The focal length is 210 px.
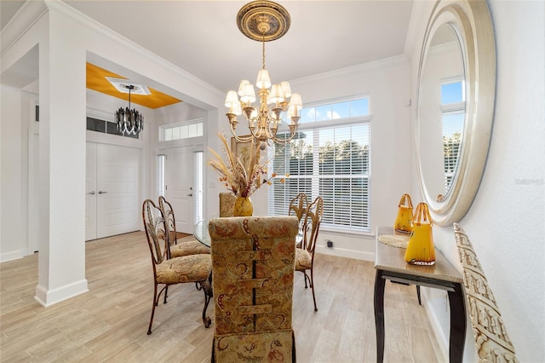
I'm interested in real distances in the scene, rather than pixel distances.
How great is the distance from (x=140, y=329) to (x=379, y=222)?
296cm

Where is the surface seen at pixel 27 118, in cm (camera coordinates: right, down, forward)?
(-383, -98, 336)

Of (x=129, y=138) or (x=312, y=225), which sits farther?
(x=129, y=138)

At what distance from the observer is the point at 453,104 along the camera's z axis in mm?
1131

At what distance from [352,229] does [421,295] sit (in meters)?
1.27

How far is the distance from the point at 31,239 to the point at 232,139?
140 inches

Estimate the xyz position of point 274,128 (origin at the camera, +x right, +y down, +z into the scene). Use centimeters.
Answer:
(2, -58, 233)

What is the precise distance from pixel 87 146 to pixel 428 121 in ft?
17.8

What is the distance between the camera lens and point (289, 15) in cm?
216

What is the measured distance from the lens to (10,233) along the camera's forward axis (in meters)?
3.18

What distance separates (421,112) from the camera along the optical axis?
190 cm

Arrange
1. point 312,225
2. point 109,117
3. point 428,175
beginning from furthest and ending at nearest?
point 109,117
point 312,225
point 428,175

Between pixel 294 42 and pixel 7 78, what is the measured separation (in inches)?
155

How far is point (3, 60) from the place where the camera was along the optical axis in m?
2.83

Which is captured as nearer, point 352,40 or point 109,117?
point 352,40

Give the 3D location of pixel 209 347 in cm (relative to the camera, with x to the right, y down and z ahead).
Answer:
(-45, 118, 153)

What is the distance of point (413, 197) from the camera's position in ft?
8.88

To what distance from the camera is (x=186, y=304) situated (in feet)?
6.83

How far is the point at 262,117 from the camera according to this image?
7.41ft

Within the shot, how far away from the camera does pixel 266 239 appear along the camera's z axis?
1.05m

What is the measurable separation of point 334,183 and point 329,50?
1866mm

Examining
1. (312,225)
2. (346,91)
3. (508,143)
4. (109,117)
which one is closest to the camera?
(508,143)

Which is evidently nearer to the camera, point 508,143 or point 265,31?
point 508,143
